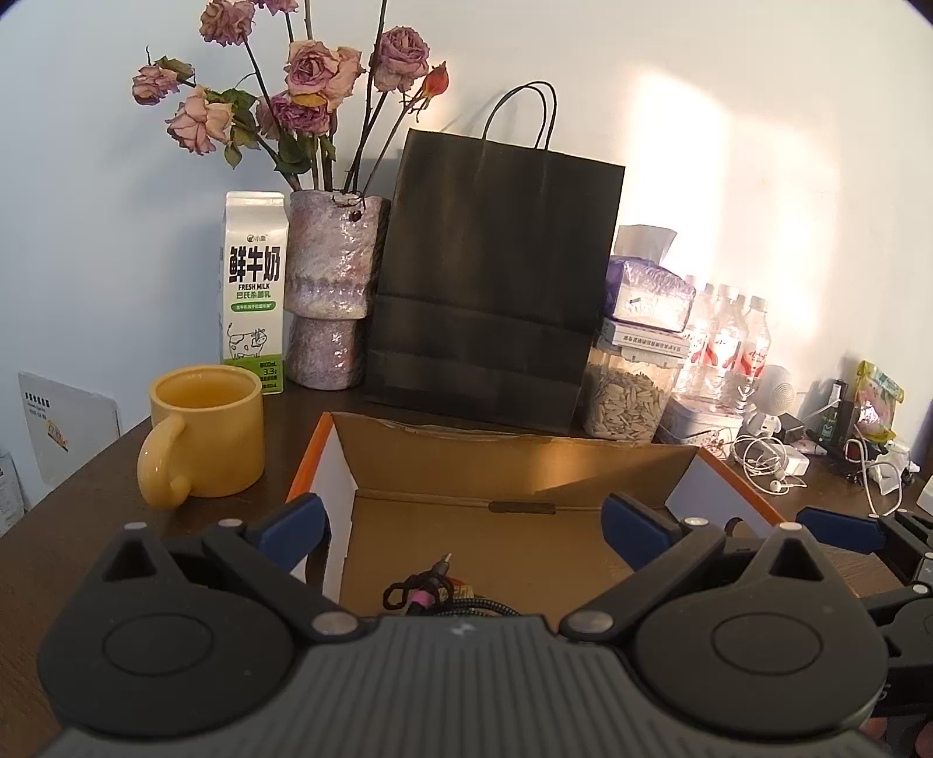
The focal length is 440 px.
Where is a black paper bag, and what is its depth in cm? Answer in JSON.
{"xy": [490, 280], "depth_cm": 47.9}
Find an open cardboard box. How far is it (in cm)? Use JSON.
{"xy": [514, 467], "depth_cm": 34.2}
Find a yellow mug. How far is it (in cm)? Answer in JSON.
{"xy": [204, 432], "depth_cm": 26.8}
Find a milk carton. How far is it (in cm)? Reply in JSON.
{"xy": [254, 292], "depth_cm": 42.9}
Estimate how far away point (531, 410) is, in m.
0.519
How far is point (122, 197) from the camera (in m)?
0.539
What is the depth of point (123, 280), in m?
0.589
